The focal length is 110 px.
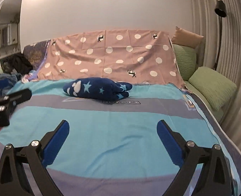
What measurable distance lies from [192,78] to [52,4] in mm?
2017

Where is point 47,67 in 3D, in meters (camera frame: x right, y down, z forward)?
(-0.774, -0.313, 0.941)

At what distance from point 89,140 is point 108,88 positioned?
249 mm

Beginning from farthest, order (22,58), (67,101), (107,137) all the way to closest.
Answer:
(22,58), (67,101), (107,137)

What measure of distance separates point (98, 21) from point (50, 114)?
3.801 feet

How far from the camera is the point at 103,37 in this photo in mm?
1029

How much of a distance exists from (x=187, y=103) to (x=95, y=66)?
29.76 inches

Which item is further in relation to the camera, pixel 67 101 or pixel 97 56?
pixel 97 56

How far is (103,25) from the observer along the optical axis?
1.046 metres

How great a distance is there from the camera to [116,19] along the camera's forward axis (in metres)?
1.017

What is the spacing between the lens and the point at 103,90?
0.469 meters

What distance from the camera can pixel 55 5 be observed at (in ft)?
2.916

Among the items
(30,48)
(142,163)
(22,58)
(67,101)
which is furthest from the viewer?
(30,48)

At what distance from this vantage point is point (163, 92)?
2.118 ft

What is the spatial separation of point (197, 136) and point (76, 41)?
1.305 meters

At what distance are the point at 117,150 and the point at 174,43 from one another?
1.259m

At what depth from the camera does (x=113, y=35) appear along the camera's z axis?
1031 millimetres

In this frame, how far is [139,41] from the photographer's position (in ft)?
3.340

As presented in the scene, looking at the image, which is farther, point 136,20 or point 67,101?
point 136,20

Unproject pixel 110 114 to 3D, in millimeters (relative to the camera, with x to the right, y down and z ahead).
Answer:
(-35, 60, 387)

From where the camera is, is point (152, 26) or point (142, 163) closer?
point (142, 163)

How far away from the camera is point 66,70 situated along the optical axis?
85.4cm

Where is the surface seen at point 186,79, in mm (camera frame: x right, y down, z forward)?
(741, -189, 1054)
